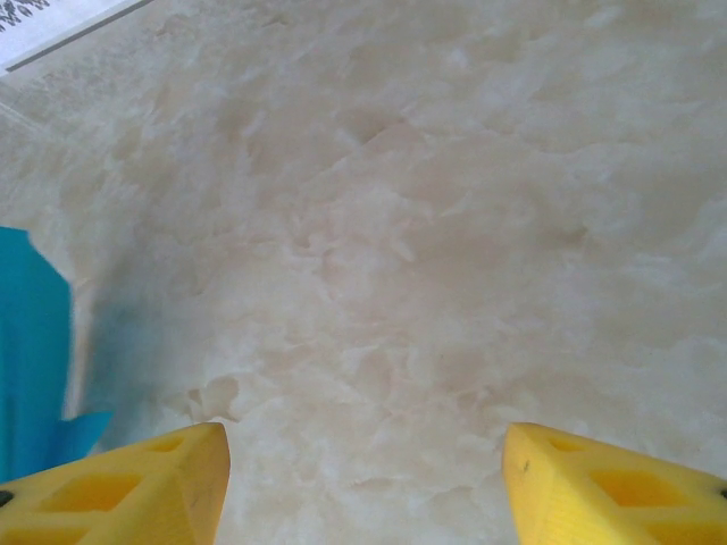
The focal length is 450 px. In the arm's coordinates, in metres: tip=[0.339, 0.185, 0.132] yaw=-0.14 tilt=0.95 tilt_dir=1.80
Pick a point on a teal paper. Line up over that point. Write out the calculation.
Teal paper: at (28, 353)
Going straight down, the gripper lands at: (491, 458)
Gap right in the image ≈ -0.225 m
Gap up in the image ≈ 0.055 m
Image right, in the arm's axes = (cos(yaw), sin(yaw)) = (cos(-0.14), sin(-0.14)) = (0.990, -0.140)
Image up, in the arm's axes = (-sin(yaw), cos(yaw)) = (0.140, 0.990)
Move = gap right · image right + gap up · image up = -0.225 · (0.990, -0.140) + 0.055 · (0.140, 0.990) = (-0.215, 0.086) m
New position = tip + move = (0.339, 0.185) + (-0.215, 0.086) = (0.124, 0.271) m
Distance to move = √((-0.215)² + 0.086²) = 0.232 m
Lined up before moving (within 0.02 m)? 0.232 ≥ 0.02, so no
